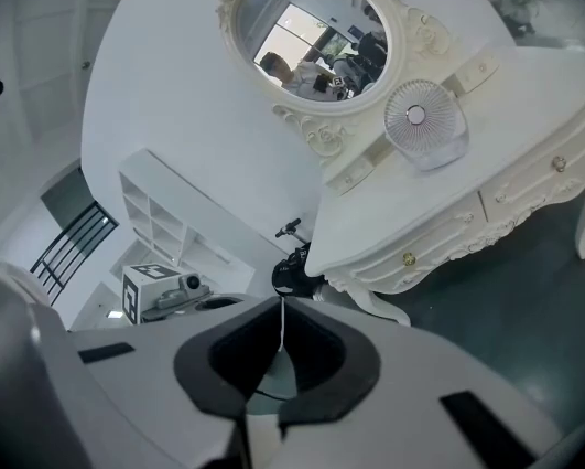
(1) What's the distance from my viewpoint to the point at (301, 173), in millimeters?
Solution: 756 mm
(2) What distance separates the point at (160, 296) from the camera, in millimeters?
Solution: 147 mm
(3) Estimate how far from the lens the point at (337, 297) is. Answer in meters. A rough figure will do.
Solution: 0.79 m
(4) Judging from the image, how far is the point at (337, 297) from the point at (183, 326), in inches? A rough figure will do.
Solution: 32 in
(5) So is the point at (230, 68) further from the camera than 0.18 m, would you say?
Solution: yes
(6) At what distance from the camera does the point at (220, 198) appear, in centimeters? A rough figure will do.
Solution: 102 cm
